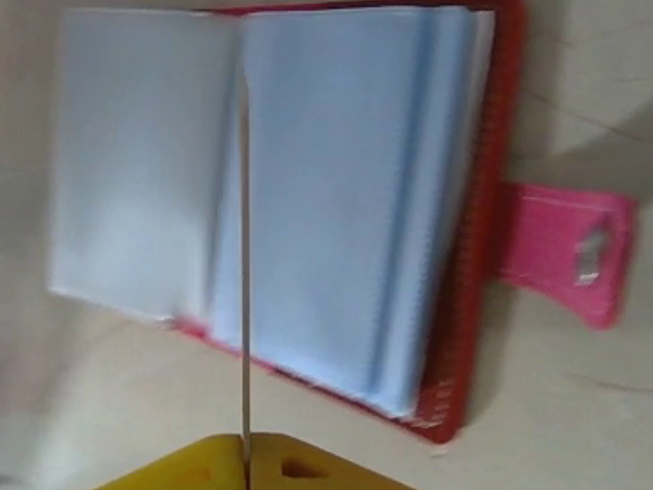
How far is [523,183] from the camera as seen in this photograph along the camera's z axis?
0.163 meters

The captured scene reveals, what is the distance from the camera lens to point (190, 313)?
23.1 cm

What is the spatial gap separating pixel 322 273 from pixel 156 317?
0.077 m

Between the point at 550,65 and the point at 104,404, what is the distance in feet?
0.646

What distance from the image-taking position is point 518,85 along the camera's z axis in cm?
16.4

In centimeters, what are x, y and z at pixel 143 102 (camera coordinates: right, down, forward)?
(-6.1, -4.8, 23.0)

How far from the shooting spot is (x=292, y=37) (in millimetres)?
194

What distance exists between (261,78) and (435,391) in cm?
9.8

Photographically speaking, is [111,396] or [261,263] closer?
[261,263]

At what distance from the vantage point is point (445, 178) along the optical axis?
16.7 cm

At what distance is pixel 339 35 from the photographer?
0.181 meters

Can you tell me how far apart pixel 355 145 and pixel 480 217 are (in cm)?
3.5

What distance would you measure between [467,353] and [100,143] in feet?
0.470

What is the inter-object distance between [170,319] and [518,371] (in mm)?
116

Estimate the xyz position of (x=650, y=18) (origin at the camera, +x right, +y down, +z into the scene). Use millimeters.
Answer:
(64, -45, 147)

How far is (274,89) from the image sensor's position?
199mm

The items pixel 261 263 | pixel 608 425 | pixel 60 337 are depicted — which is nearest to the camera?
pixel 608 425

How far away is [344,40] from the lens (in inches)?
7.07

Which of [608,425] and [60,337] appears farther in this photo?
[60,337]

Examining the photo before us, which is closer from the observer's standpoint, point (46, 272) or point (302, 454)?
point (302, 454)

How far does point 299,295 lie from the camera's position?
0.630 ft

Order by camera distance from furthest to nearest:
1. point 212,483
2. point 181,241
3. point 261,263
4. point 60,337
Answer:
point 60,337 > point 181,241 > point 261,263 > point 212,483

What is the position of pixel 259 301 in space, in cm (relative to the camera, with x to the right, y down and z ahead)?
(-1.9, 1.6, 20.1)
